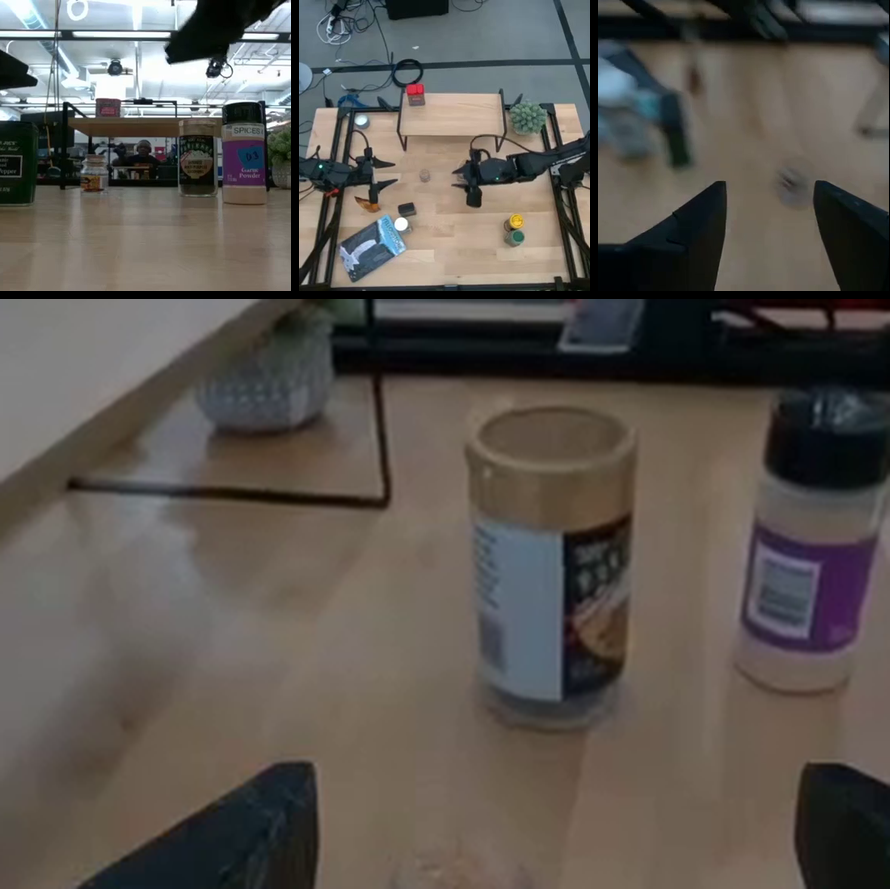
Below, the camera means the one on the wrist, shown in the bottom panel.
Tip to tip, the white garlic-powder jar @ (x=817, y=540) measures about twelve centimetres.
The white garlic-powder jar @ (x=817, y=540) is roughly four centimetres across.
